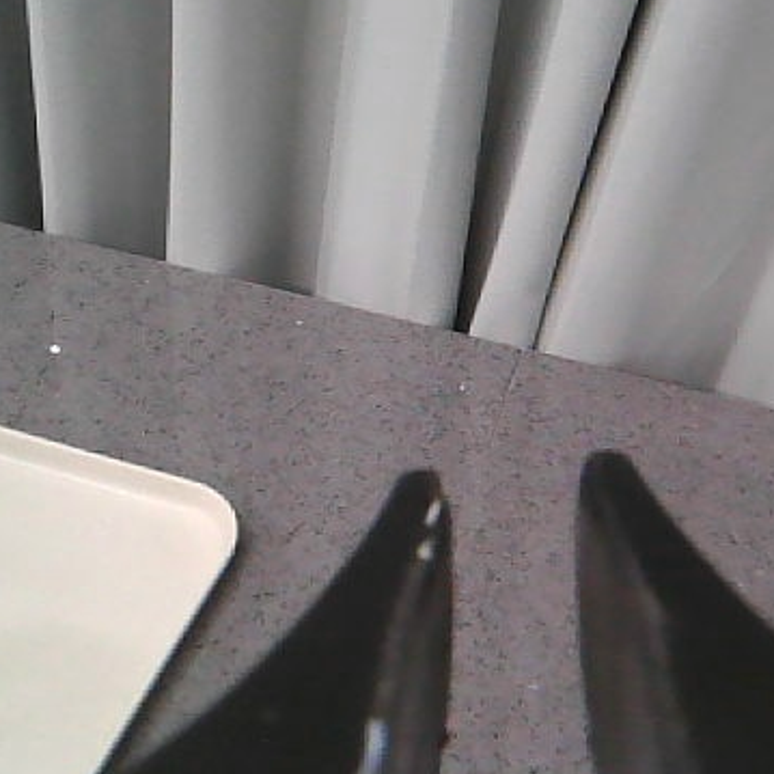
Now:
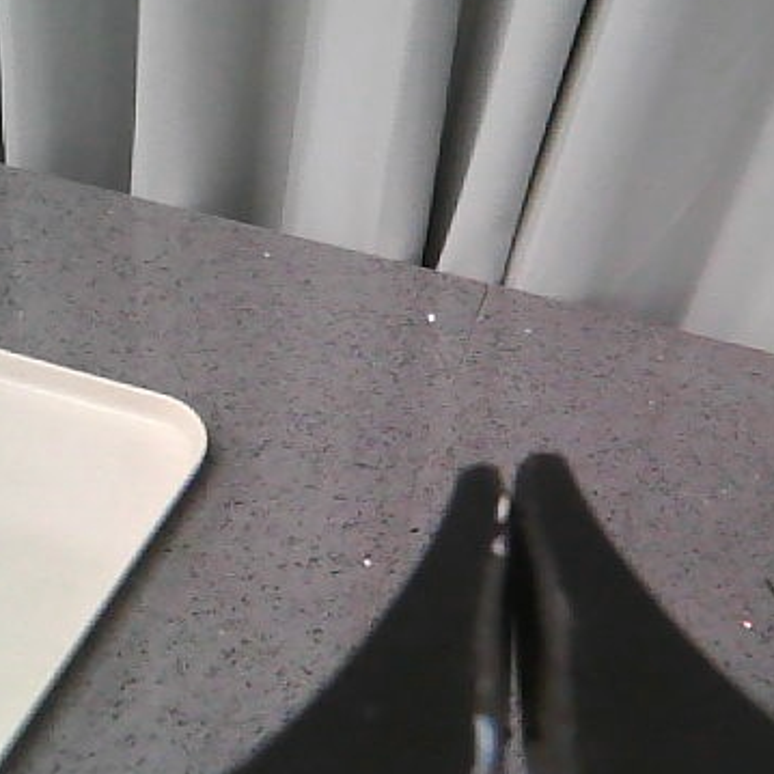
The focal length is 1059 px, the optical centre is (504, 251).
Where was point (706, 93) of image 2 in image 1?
[737, 161]
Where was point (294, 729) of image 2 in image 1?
on the gripper
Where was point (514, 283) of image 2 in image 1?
[546, 348]
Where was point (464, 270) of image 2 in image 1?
[496, 335]
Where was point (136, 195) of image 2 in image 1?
[172, 262]
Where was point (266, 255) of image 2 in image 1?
[299, 323]
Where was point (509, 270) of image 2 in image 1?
[542, 336]
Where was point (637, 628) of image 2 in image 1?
on the gripper
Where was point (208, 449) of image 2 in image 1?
[239, 537]
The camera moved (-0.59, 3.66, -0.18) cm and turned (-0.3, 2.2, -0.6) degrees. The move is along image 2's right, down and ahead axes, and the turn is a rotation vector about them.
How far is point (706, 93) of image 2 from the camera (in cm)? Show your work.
Match in image 1: (737, 161)
Lens distortion: small
Corrected for the turn = (737, 161) rotated by (0.3, -2.2, 0.6) degrees = (696, 158)
Parallax in y = 158 - 93 = 65 px
Pixels from centre = 158 - 251 = -93 px
Depth = (focal length × move down - pixels from centre × move ahead) / parallax = (1059 × 3.66 - (-93) × (-0.18)) / 65 = (3875.94 - 16.74) / 65 = 3859.2 / 65 = 59.4 cm
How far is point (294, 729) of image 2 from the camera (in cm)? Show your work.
Match in image 1: it moves with the camera, so can't triangulate
Estimated depth ≈ 6.8 cm
